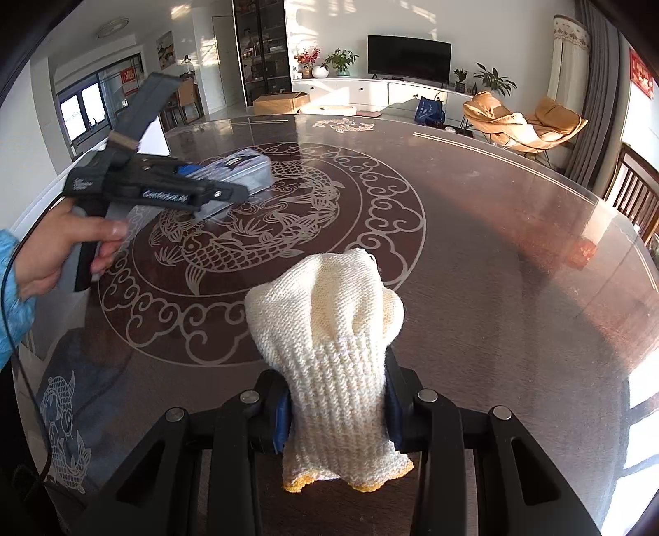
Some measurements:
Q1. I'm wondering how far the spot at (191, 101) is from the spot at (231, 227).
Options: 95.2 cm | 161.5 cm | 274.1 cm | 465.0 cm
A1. 465.0 cm

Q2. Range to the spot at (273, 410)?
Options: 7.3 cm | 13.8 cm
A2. 7.3 cm

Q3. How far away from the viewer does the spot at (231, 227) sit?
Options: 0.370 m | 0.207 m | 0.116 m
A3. 0.207 m

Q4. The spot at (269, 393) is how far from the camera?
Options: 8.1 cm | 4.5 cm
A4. 8.1 cm

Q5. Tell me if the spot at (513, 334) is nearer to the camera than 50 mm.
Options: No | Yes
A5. No

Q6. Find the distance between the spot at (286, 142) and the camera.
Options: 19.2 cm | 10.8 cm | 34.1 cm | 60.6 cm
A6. 34.1 cm

